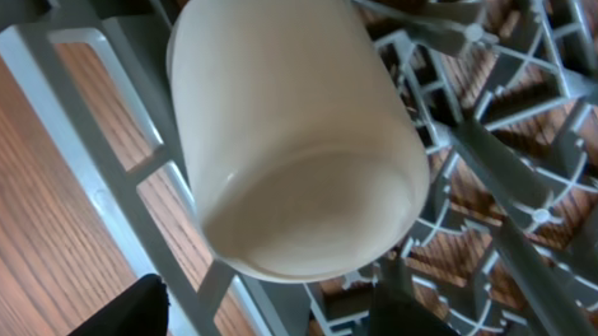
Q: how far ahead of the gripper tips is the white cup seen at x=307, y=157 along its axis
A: 14mm
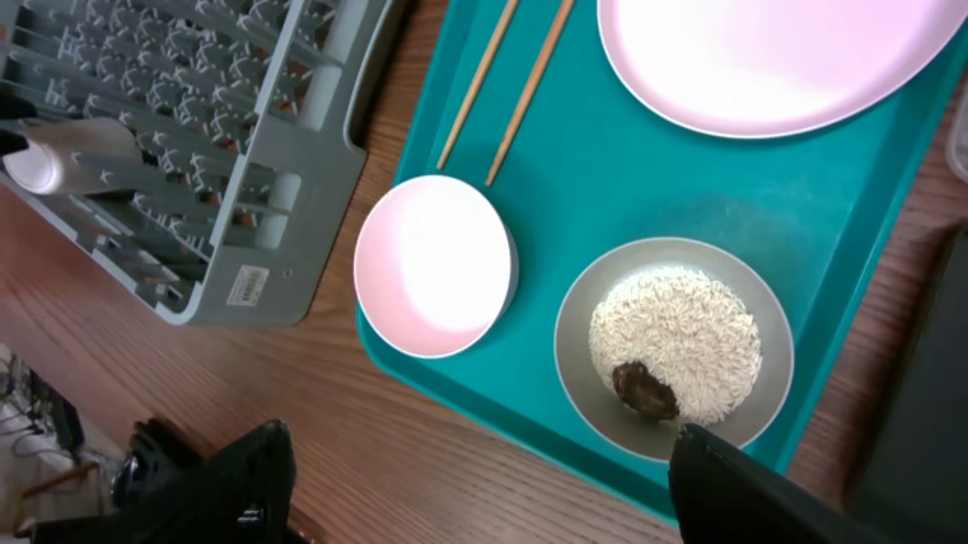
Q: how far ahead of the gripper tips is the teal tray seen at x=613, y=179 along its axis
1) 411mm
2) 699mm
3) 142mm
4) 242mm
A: 4
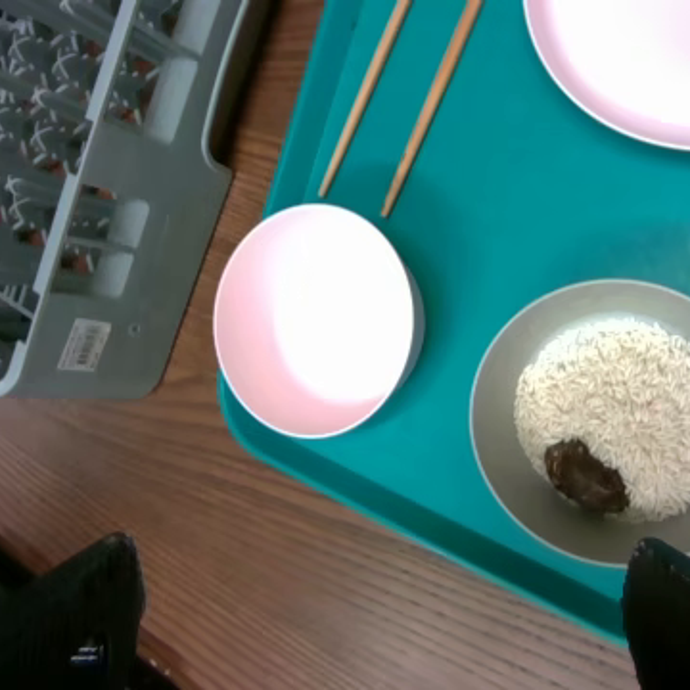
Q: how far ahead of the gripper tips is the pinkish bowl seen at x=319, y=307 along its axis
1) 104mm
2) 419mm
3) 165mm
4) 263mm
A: 4
